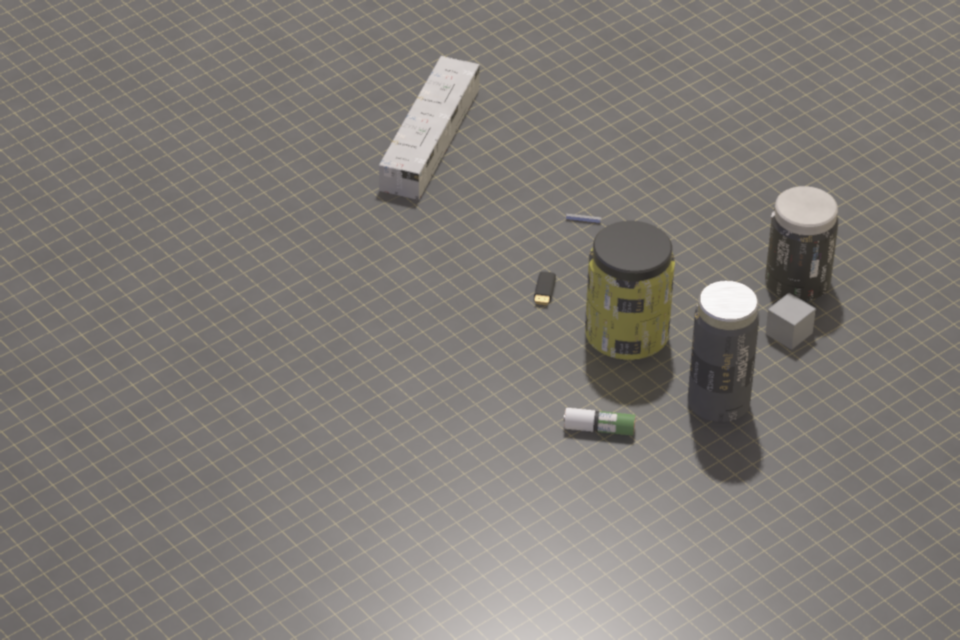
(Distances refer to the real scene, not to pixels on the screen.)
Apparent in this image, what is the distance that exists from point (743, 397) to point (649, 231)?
7.72 inches

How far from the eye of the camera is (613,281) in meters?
3.07

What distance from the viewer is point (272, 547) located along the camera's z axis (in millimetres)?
2943

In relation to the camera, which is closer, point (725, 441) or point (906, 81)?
point (725, 441)

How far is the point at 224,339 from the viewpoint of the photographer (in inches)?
124.31

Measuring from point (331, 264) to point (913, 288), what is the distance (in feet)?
2.02

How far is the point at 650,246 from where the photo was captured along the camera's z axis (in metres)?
3.09

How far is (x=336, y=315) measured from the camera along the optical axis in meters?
3.19

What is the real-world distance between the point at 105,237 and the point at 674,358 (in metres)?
0.63

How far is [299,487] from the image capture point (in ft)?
9.85

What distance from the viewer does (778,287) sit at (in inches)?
126.22

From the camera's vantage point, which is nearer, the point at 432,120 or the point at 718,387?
the point at 718,387

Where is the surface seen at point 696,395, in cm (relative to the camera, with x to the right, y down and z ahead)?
(21.7, 7.6, 306.4)

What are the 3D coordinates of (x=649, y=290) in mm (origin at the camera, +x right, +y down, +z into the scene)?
(171, -30, 3076)

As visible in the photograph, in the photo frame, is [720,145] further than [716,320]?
Yes

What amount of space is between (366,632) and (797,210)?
0.66 meters

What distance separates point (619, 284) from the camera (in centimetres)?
307.2
